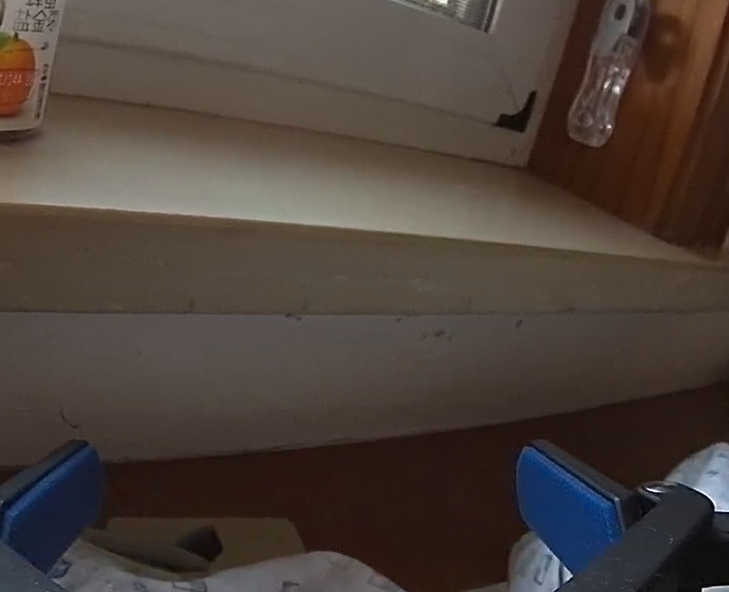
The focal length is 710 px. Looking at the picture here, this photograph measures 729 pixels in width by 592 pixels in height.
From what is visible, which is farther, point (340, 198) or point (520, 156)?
point (520, 156)

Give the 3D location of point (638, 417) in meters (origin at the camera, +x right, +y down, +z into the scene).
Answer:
(0.177, 0.078, 0.434)

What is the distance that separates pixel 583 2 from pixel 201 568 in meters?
0.368

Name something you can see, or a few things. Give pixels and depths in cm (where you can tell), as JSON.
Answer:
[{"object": "windowsill", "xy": [154, 218], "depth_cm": 17.2}, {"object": "blind cord", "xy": [608, 75]}]

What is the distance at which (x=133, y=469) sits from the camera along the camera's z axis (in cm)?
25.1

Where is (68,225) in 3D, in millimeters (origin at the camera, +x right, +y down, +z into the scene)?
(-70, -17, 159)

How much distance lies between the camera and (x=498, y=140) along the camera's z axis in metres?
0.417

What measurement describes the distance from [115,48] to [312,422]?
0.178 meters

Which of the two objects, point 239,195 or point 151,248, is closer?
point 151,248

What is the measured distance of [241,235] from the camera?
18.8 cm

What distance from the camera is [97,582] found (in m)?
0.177

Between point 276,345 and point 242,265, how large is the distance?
77 mm

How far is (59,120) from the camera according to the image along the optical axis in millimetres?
229

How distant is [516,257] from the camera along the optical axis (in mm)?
257

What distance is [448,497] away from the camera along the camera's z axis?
0.300 metres

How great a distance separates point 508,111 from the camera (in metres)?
0.411

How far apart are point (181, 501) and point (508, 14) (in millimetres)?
307

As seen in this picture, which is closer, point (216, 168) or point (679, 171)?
point (216, 168)
